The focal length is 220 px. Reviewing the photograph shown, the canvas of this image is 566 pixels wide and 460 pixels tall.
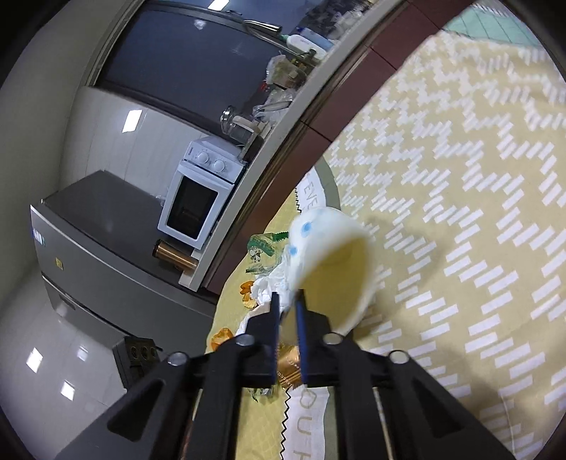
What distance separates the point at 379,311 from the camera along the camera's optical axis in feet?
0.405

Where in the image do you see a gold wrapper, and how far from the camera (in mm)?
(288,364), 156 mm

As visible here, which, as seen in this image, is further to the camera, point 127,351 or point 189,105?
point 189,105

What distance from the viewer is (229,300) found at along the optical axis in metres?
0.450

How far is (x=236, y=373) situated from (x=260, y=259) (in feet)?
0.725

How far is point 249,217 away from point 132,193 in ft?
3.040

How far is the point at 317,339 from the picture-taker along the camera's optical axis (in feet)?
0.270

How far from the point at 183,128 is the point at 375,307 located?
127.3 cm

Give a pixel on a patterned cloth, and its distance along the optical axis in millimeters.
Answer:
[460,212], 95 millimeters

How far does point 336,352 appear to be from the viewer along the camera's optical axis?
72 mm

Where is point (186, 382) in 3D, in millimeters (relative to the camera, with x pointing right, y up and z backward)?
(-35, -49, -60)

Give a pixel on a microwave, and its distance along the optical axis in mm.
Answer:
(198, 201), 868 mm

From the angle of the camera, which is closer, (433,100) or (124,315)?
(433,100)

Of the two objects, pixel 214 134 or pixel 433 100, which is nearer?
pixel 433 100

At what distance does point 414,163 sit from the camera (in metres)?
0.145

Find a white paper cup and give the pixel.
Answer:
(332, 255)

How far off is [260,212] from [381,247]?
57.5 centimetres

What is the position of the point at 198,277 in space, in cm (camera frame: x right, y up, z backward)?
(-34.7, -13.1, -81.6)

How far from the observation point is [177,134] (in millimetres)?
1007

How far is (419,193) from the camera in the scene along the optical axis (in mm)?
132

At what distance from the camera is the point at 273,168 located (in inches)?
24.46
